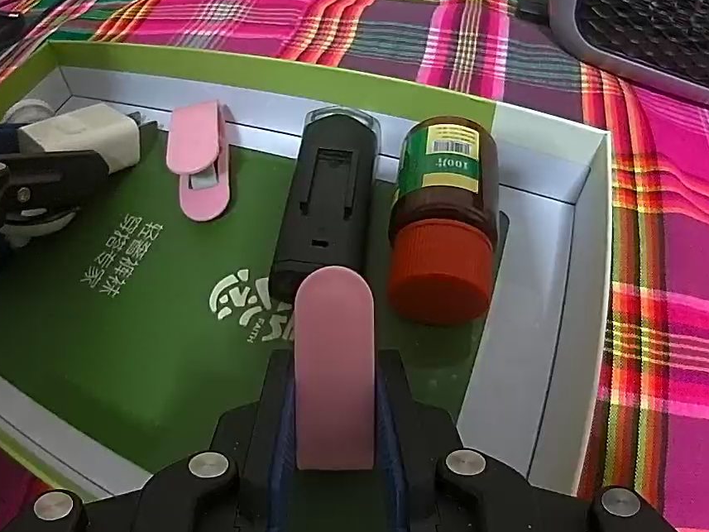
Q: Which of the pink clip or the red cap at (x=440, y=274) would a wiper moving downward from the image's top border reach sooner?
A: the red cap
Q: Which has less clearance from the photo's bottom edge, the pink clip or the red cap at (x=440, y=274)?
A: the pink clip
